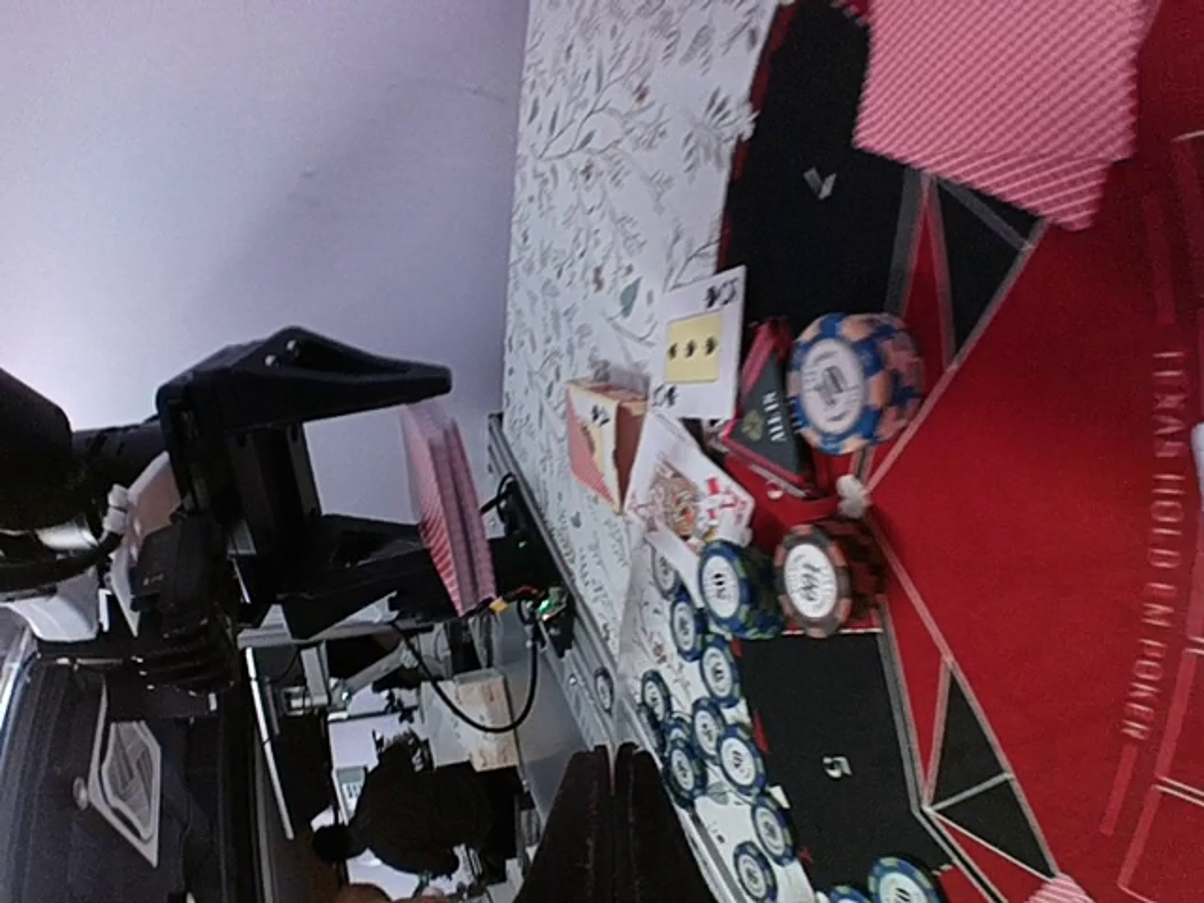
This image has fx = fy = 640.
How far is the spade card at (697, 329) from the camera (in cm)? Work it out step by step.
True span ≈ 6.2 cm
Opposite edges: (692, 416), (701, 280)
Span in the image = √((701 − 692)² + (416 − 280)²) = 136 px
Depth = focal length × true span ÷ span in the image = 640 × 6.2 ÷ 136 = 29.2 cm
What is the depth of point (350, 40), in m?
0.490
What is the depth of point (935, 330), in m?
0.165
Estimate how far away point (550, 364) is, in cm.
51.9
